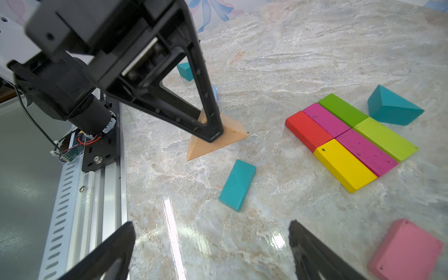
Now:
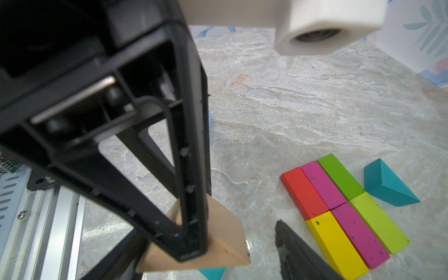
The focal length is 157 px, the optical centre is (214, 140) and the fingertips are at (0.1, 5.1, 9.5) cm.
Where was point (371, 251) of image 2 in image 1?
[378, 162]
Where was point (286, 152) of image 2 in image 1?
[289, 103]
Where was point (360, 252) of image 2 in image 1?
[367, 164]
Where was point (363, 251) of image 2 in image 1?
[370, 163]
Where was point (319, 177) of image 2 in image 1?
[321, 115]
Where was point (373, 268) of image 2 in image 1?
[382, 175]
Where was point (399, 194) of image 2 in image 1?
[402, 109]
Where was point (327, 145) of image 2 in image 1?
[328, 89]
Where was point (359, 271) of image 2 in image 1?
[367, 179]
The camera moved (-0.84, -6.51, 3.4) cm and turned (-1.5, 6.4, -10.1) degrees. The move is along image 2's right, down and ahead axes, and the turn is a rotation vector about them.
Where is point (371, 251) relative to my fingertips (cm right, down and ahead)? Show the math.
Match in image 1: (378, 162)
Lens distortion: small, but non-square pixels can throw off triangulation
Depth ≈ 17.8 cm
Right of the camera ≈ 17.9 cm
Down from the camera ≈ 11.8 cm
From the fingertips = (right, down, depth) - fingertips = (17.9, 11.8, 17.8) - (0.1, 5.1, 9.5) = (17.8, 6.7, 8.3) cm
Between the fingers? no
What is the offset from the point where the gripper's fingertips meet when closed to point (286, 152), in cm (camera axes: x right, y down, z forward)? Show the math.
Match in image 1: (289, 103)
Lens distortion: small, but non-square pixels can throw off triangulation
Depth ≈ 26.1 cm
Right of the camera ≈ 12.1 cm
Down from the camera ≈ 1.9 cm
From the fingertips = (right, down, depth) - fingertips = (12.1, 1.9, 26.1) - (0.1, 5.1, 9.5) = (12.0, -3.2, 16.6) cm
Between the fingers? no
